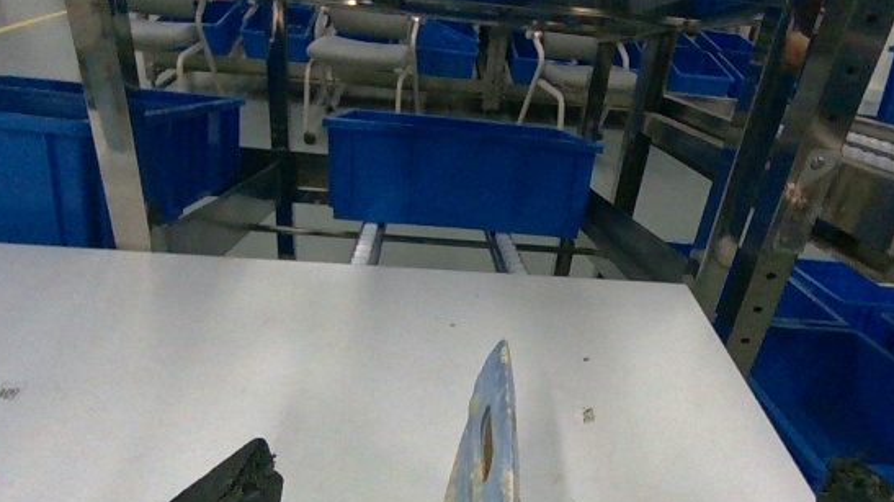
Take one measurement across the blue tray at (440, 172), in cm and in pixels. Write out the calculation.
Real size ≈ 43.7 cm
Endpoints: (330, 162), (589, 186)
Size in pixels = √((589 - 330)² + (186 - 162)²) = 260 px
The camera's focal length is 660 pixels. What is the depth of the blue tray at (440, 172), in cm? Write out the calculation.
Depth = focal length × real size / size in pixels = 660 × 43.7 / 260 = 110.9 cm
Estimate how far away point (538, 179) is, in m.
1.120
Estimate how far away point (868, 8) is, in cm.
64.1
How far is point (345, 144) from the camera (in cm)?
108.0
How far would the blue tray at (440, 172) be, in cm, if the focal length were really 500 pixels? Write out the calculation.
Depth = focal length × real size / size in pixels = 500 × 43.7 / 260 = 84.0 cm
